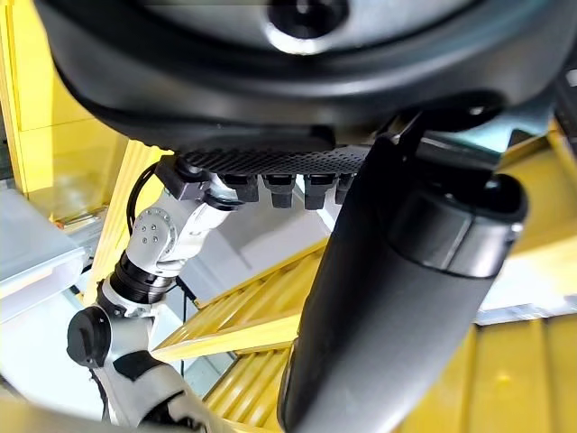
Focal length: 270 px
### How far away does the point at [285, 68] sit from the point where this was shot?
Approx. 44 mm.

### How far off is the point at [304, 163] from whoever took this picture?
Approx. 85 mm.

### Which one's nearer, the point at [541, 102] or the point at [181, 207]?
The point at [541, 102].

